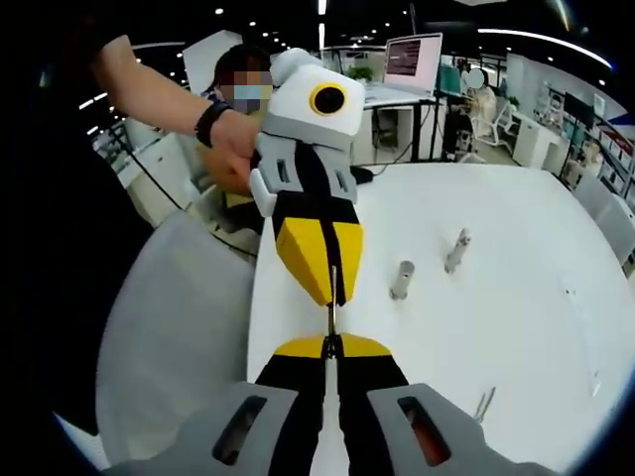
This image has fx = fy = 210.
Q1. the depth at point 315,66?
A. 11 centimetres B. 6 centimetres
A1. A

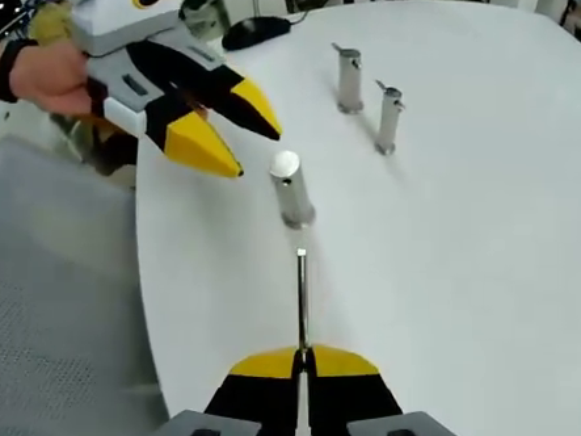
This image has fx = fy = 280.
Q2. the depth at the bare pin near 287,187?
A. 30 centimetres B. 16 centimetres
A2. B

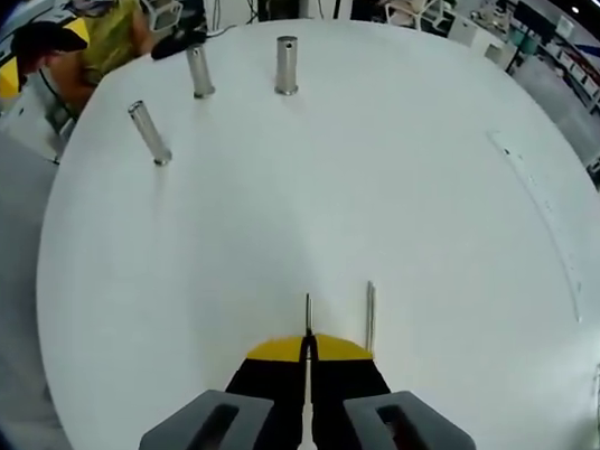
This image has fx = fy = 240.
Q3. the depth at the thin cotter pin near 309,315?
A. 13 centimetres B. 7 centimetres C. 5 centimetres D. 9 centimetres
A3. A

